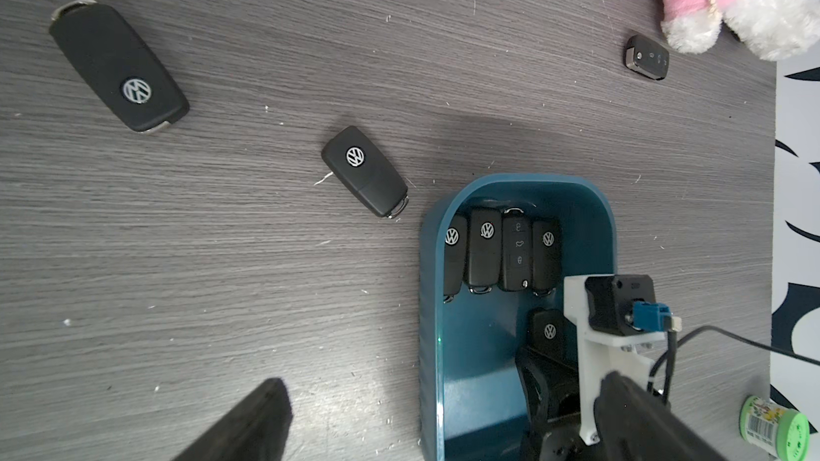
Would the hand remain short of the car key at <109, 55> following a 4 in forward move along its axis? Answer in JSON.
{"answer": true}
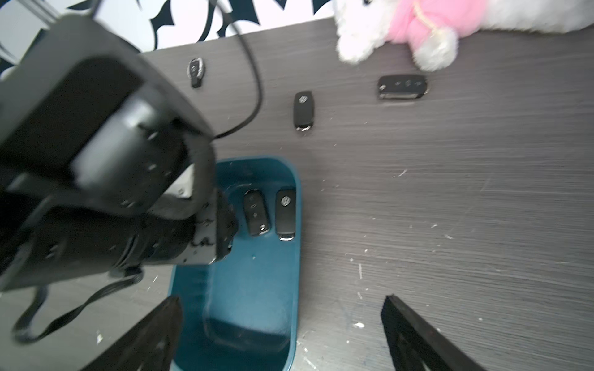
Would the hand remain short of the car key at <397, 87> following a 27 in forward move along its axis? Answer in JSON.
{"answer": false}
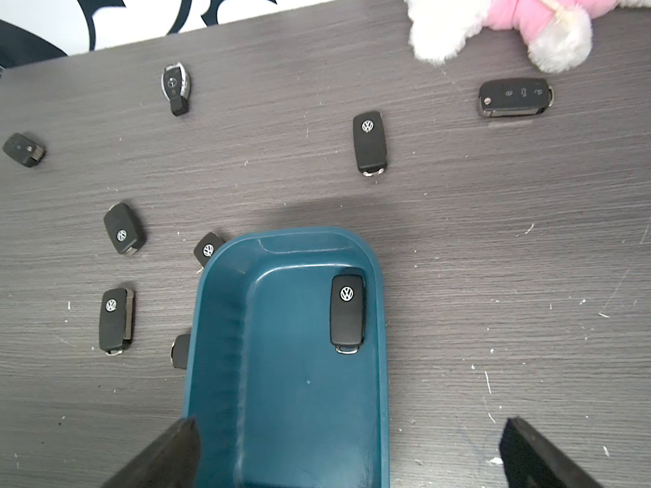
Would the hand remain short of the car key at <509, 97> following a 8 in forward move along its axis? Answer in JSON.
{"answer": true}
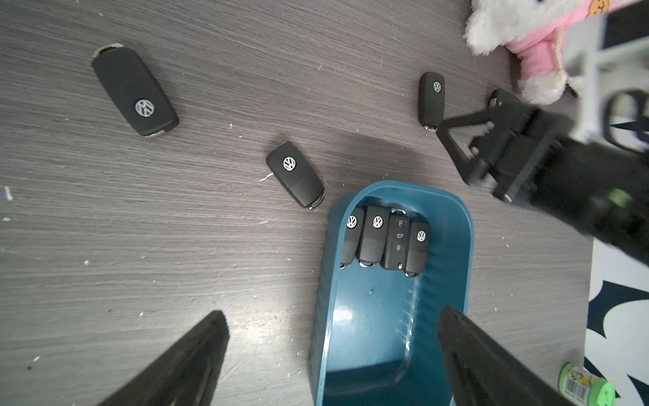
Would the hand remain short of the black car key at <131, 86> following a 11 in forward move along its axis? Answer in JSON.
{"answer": false}
